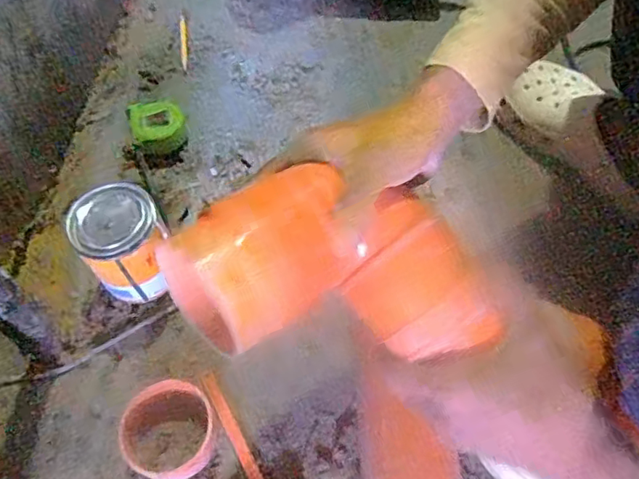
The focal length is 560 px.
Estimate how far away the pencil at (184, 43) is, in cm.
73.7
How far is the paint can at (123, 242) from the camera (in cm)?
55.3
